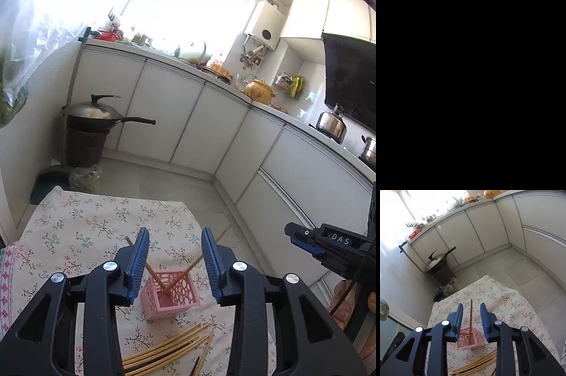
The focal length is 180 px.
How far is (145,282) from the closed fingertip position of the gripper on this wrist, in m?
0.286

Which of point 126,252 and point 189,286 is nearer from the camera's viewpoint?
point 126,252

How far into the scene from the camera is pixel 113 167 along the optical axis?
3.676 ft

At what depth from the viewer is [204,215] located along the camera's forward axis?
111.9cm

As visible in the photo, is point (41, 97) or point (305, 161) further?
point (305, 161)

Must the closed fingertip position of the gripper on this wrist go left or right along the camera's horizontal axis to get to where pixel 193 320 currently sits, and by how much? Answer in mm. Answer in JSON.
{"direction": "right", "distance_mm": 26}

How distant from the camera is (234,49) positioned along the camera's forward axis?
51.69 inches

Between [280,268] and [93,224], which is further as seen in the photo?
[280,268]

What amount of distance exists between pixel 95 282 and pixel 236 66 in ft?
6.343

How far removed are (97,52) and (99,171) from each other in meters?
0.713

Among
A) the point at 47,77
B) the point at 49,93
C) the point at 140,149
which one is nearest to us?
the point at 47,77

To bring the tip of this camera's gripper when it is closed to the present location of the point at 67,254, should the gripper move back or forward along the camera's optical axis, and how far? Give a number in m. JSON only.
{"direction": "forward", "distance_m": 0.174}

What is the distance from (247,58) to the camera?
4.448 ft

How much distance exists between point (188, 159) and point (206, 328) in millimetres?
1165

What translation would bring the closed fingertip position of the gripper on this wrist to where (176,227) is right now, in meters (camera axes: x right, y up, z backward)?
(-0.024, -0.083, -0.397)

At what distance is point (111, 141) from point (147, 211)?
0.783 meters

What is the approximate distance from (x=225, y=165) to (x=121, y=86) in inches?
37.12

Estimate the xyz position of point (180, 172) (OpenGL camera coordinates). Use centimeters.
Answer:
(-5.8, 12.2, -140.5)

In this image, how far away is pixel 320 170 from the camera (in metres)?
0.673

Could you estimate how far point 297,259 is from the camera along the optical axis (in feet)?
2.275

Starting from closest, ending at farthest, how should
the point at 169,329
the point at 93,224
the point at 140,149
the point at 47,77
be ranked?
the point at 169,329
the point at 93,224
the point at 47,77
the point at 140,149

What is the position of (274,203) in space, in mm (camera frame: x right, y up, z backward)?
(481, -86, -908)

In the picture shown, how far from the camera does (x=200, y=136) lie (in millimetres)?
1240

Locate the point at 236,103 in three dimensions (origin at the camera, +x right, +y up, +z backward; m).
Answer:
(0.354, 0.603, -1.145)

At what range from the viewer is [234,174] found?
50.04 inches

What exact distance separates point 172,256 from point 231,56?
1.802 metres

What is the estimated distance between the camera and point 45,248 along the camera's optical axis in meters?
0.281
